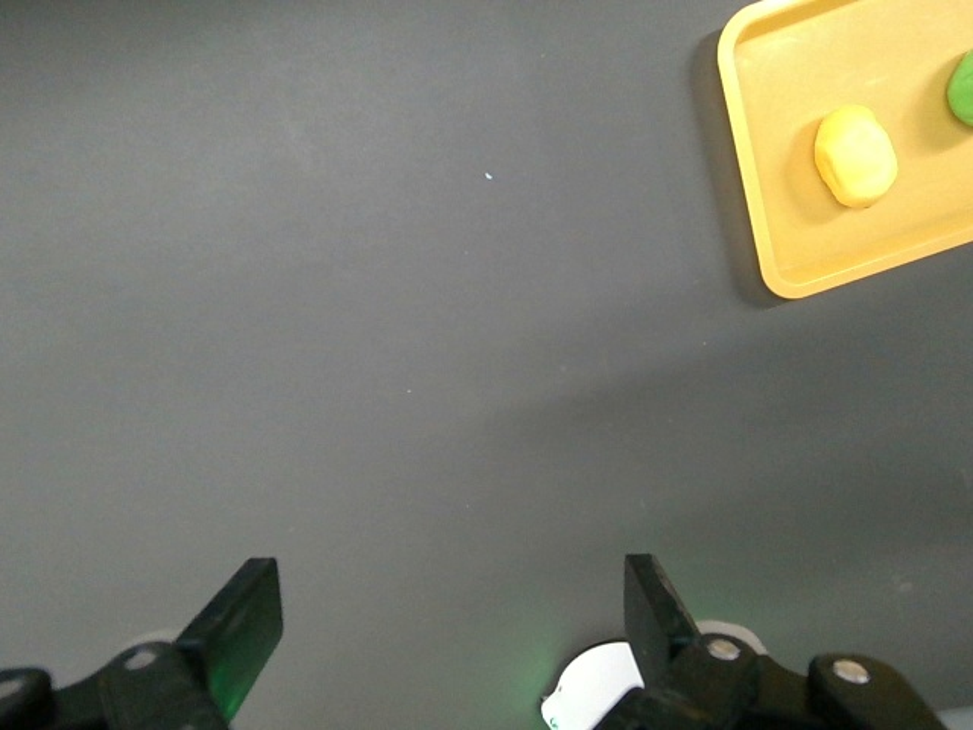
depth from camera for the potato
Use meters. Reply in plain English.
Looks like 0.506m.
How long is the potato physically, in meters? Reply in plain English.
I'd say 0.087m.
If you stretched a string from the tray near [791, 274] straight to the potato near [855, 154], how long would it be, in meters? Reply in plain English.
0.120m or so.
